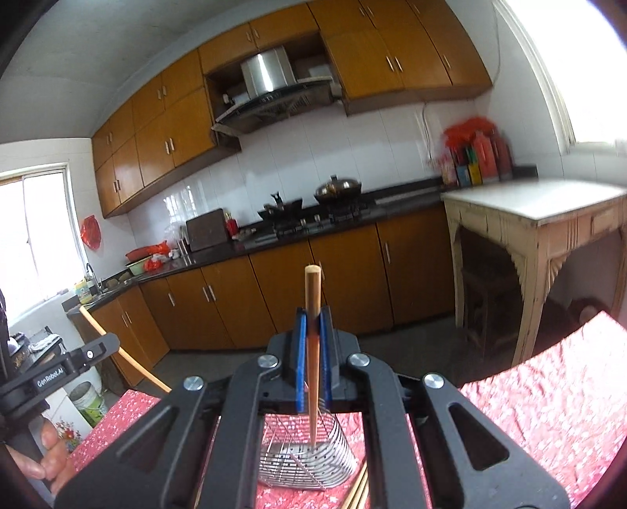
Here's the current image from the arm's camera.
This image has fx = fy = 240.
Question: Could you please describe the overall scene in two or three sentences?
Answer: This is a kitchen with brown wooden cabinets, a dark countertop and white tiled walls, lit by bright windows on both sides. In the foreground, a black gripper holds a wooden stick upright over a wire basket on a pink-red patterned cloth. A hand holding another black gripper with a wooden stick is visible on the left, and a cream table stands on the right.

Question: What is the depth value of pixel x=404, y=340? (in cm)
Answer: about 130 centimetres

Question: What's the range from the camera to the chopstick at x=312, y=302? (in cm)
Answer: about 11 centimetres

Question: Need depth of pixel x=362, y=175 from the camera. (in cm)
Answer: about 170 centimetres

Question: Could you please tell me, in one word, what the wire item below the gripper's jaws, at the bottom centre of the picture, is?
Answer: Basket

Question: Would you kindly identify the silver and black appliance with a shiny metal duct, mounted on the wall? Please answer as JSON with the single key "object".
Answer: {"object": "range hood"}

